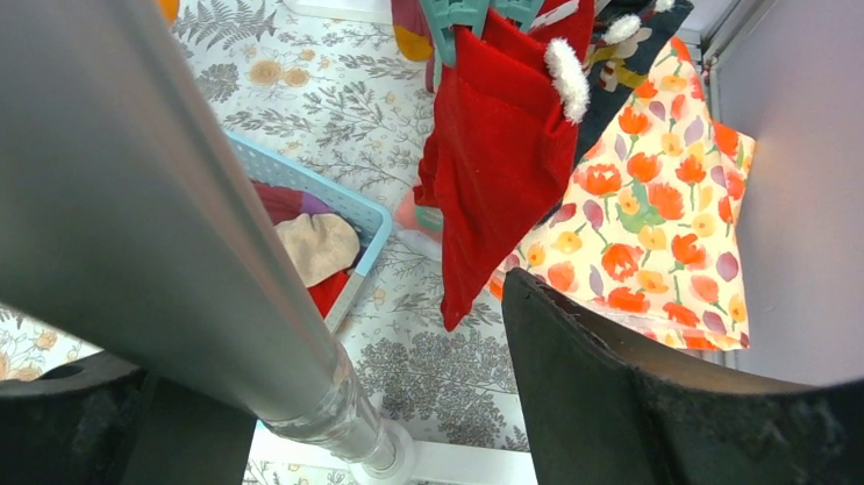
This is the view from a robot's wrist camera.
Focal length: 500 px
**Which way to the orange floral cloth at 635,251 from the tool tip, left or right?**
Right, no doubt.

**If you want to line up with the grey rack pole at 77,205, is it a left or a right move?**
I'm going with left.

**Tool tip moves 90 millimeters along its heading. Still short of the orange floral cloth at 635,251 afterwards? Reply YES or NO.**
YES.

